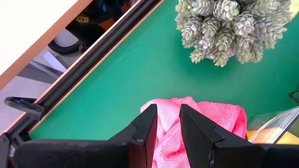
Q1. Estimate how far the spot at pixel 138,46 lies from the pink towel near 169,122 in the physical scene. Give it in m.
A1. About 0.163 meters.

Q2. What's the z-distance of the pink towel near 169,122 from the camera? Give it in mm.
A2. About 225 millimeters.

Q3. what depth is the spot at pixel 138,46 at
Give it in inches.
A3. About 11.9 inches.

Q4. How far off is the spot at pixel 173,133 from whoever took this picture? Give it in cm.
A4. About 22.0 centimeters.

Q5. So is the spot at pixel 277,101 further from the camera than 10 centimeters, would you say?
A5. Yes.

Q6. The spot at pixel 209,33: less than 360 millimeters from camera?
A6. Yes.

